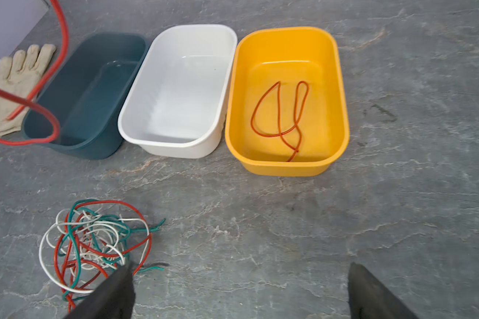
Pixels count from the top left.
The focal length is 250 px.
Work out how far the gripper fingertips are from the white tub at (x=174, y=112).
Approximately 39.3 centimeters.
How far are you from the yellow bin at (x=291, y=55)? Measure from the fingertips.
Approximately 42.4 centimeters.
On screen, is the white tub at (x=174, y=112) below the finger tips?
No.
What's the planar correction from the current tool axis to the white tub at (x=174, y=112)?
Left by 11.7 centimeters / down by 7.9 centimeters.
